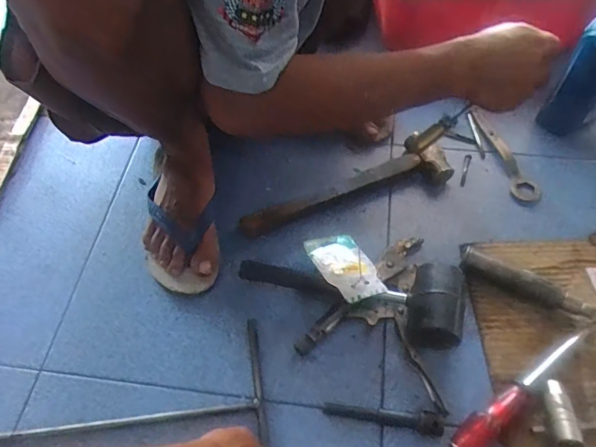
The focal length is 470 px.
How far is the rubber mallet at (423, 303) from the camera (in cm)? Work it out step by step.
Edges: (239, 276), (464, 279)
True size across the view ≈ 27.5 cm
Size in pixels = sqrt((464 - 239)^2 + (279 - 276)^2) = 225 px
Depth = focal length * true size / size in pixels = 470 * 27.5 / 225 = 57.4 cm
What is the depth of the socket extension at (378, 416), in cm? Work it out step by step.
Edges: (325, 403), (444, 426)
True size across the view ≈ 12.9 cm
Size in pixels = sqrt((444 - 325)^2 + (426 - 403)^2) = 121 px
Depth = focal length * true size / size in pixels = 470 * 12.9 / 121 = 50.1 cm
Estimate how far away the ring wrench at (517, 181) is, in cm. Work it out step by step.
Edges: (470, 112), (538, 201)
True size across the view ≈ 16.8 cm
Size in pixels = sqrt((538 - 470)^2 + (201 - 112)^2) = 112 px
Depth = focal length * true size / size in pixels = 470 * 16.8 / 112 = 70.5 cm
